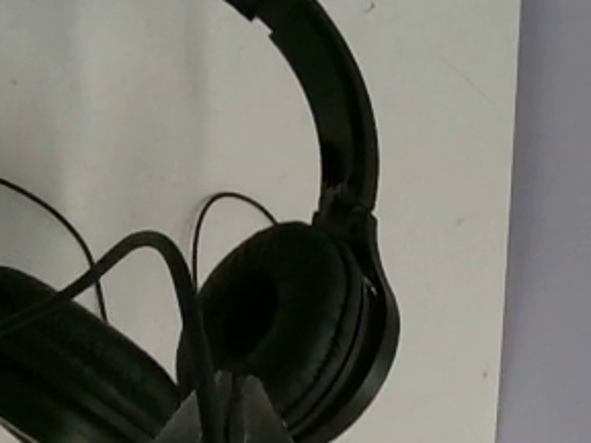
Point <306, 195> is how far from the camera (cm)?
approx. 49.1 cm
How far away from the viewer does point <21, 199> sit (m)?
approx. 0.366 m
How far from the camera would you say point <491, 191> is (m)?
approx. 0.625 m
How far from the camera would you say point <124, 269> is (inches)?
approx. 16.0 in
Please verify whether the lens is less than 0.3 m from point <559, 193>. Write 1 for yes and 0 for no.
0
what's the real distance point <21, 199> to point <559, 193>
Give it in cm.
approx. 41.3 cm
